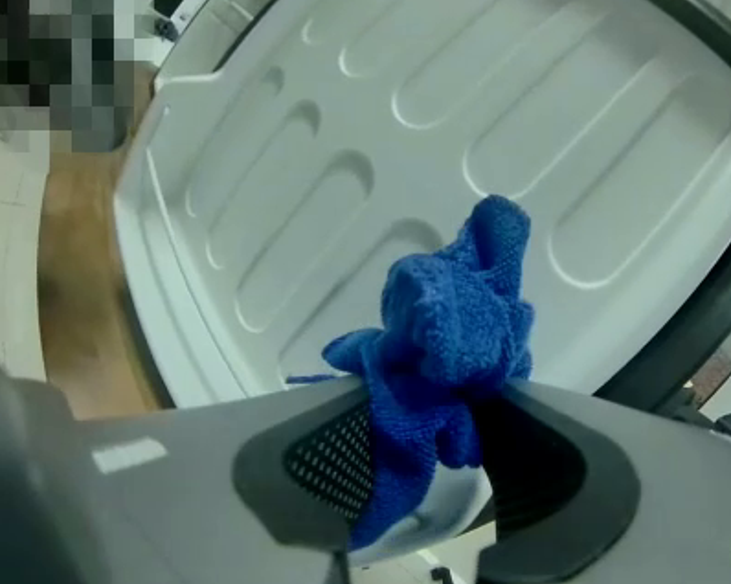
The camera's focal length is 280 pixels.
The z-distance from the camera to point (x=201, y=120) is 20.8 centimetres.
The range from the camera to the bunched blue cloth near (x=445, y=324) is 7.2 centimetres.
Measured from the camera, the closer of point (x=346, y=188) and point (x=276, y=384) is point (x=346, y=188).
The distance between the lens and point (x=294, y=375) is 19.0 centimetres.
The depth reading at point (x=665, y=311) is 7.9 centimetres.
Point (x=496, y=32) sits 10.1 centimetres from the camera.
